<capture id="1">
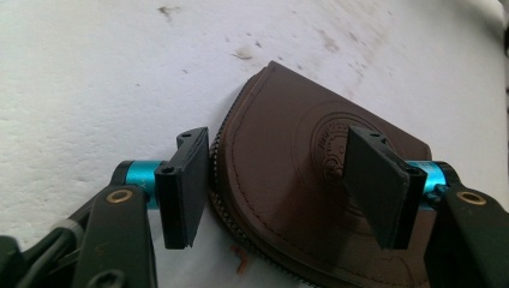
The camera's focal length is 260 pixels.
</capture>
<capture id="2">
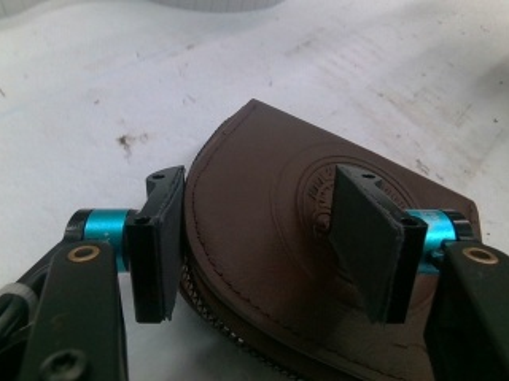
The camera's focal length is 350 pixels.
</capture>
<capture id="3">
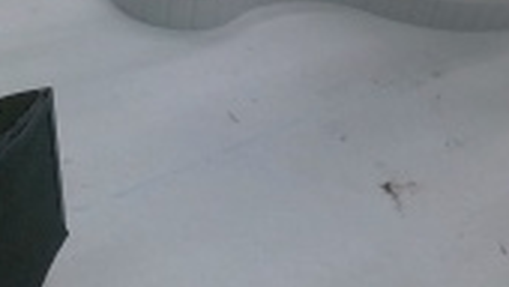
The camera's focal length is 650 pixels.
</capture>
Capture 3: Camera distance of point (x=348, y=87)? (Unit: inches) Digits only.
9.8

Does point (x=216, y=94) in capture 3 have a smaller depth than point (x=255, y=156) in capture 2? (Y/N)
N

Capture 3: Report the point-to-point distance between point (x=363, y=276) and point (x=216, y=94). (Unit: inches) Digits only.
3.3

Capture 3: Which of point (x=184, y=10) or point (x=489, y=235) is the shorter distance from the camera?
point (x=489, y=235)

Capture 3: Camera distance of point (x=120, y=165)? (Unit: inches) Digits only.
7.7

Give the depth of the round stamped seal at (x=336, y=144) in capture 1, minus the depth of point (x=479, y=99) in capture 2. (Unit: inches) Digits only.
-4.4

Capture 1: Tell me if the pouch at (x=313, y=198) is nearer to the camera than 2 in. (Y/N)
N

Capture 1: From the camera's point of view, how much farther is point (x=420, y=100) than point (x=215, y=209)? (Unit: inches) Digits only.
4.2

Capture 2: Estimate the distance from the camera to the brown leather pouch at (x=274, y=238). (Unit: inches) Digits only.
3.8

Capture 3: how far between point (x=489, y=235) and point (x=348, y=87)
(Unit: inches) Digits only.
3.0

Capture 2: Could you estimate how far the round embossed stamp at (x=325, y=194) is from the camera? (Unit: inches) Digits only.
4.3

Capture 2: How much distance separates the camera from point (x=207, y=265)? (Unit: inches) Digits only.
3.5

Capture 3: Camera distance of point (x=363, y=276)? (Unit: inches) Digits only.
7.2

